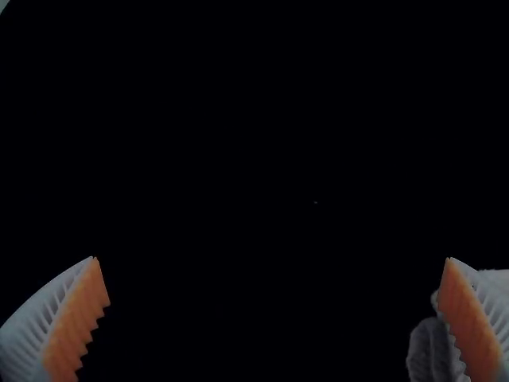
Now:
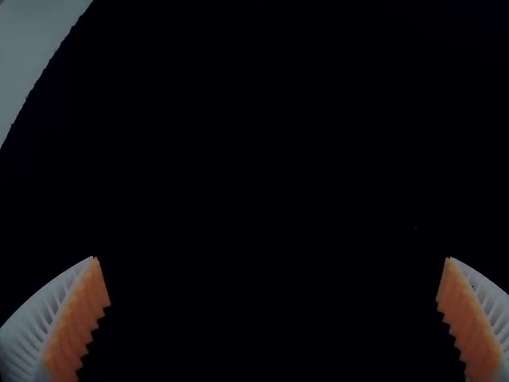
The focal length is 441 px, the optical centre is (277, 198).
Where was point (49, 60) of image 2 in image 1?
out of view
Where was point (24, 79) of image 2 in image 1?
out of view
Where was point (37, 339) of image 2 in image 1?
on the gripper
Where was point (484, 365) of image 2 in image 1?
on the gripper
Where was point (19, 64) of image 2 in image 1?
out of view
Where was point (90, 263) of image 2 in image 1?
on the gripper
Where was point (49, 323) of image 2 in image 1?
on the gripper
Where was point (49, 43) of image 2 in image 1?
out of view
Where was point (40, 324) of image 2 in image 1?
on the gripper
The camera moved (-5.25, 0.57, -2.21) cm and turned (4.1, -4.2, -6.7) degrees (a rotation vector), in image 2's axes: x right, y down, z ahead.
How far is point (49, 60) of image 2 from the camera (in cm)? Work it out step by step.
In image 1: out of view, so can't triangulate
Depth ≈ 36.6 cm
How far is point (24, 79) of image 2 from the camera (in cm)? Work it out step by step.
In image 1: out of view, so can't triangulate
Depth ≈ 35.9 cm
